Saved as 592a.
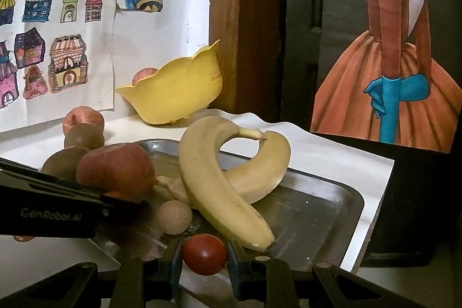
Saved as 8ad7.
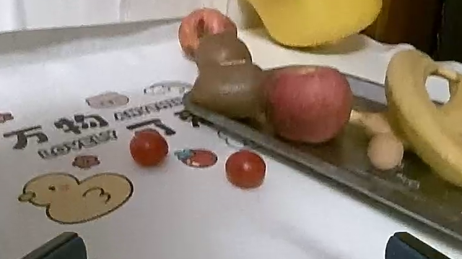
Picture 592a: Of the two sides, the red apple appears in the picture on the left.
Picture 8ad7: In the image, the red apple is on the right.
